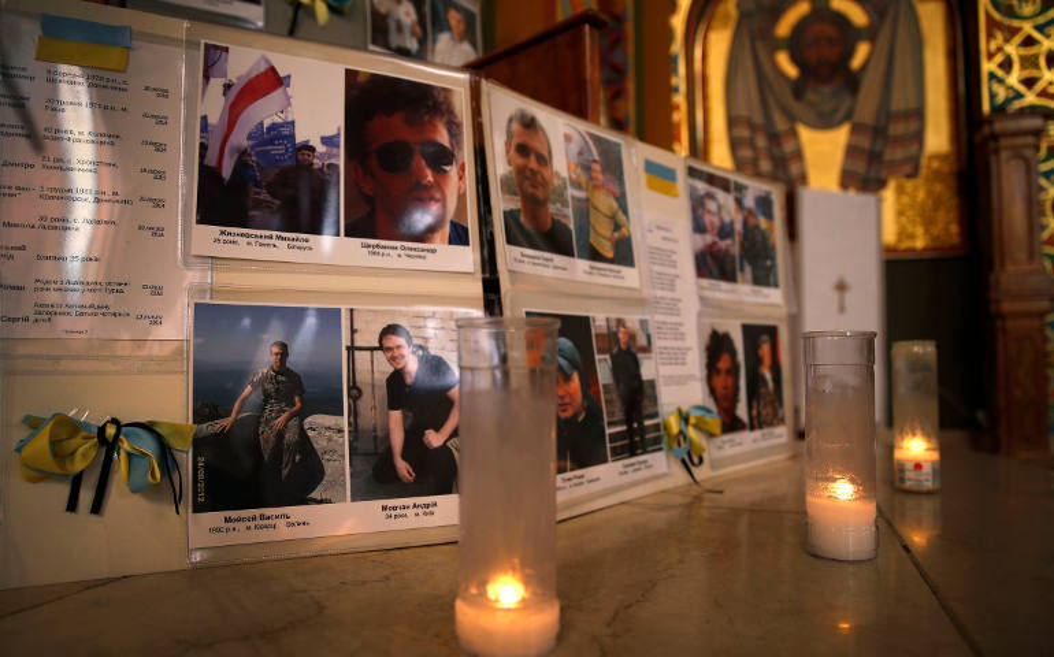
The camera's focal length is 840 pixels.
**Let me know whether the blue and yellow ribbon @ (112, 437) is farther from the camera than 40 inches. Reply YES or NO.**
NO

**Which sits closer to the camera, the black ribbon @ (110, 461) or the portrait of man with sunglasses @ (404, 160), in this frame?**
black ribbon

**Depth to the clear glass cylinder @ (841, 444), please. Use inches.**
29.2

**Depth-wise, how much farther is the photo of crowd with flag @ (266, 127) than the spot at (512, 537)? Use inches.**
8.7

**The printed photograph @ (267, 407) — depth? Use inches.**
28.8

**How far does the spot at (11, 164) lie from the point of view of this shot? Use inches.**
26.6

**The spot at (203, 137) — depth? Use inches.**
29.0

